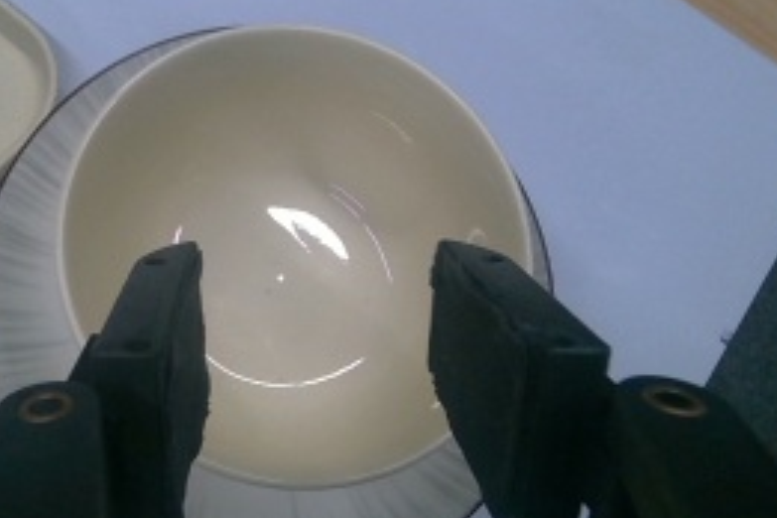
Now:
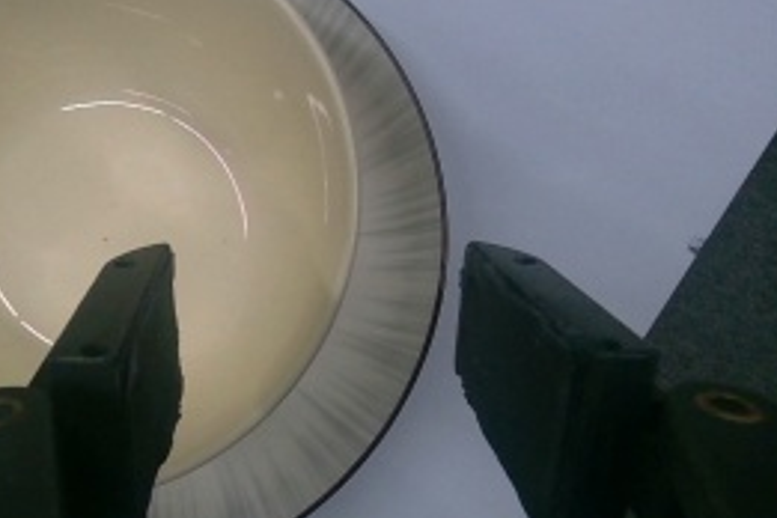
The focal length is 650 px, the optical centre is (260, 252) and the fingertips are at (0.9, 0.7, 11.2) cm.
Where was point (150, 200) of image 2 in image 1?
[308, 262]
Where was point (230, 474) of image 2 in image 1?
out of view
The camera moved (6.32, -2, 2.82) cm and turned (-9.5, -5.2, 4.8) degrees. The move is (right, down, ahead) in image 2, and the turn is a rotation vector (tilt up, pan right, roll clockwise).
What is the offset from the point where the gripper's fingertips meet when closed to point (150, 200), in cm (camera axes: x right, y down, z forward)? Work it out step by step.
Match in image 1: (308, 262)
Lens distortion: small
With the camera's turn undone = (308, 262) rotated by (9.5, 5.2, -4.8) degrees = (365, 146)
Disparity in x = 365 − 150 = 215 px
Pixels from centre = 365 − 260 = 105 px
Depth = (focal length × move right − pixels from centre × move ahead) / disparity = (650 × 6.32 − 105 × 2.82) / 215 = (4108 − 296.1) / 215 = 3811.9 / 215 = 17.7 cm
Right of the camera = (x − centre x) × depth / focal length = (150 − 260) × 17.7 / 650 = -3.0 cm
Down from the camera = (y − centre y) × depth / focal length = (200 − 252) × 17.7 / 650 = -1.4 cm
Offset = (right, down, depth) − fingertips = (-3.0, -1.4, 17.7) − (0.9, 0.7, 11.2) = (-3.9, -2.1, 6.5) cm
Between the fingers? no
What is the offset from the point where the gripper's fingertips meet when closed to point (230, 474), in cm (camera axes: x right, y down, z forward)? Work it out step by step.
Match in image 1: out of view, so can't triangulate
Depth ≈ 16.4 cm
Right of the camera = (x − centre x) × depth / focal length = (230 − 260) × 16.4 / 650 = -0.8 cm
Down from the camera = (y − centre y) × depth / focal length = (474 − 252) × 16.4 / 650 = 5.6 cm
Offset = (right, down, depth) − fingertips = (-0.8, 5.6, 16.4) − (0.9, 0.7, 11.2) = (-1.7, 4.9, 5.2) cm
Between the fingers? no
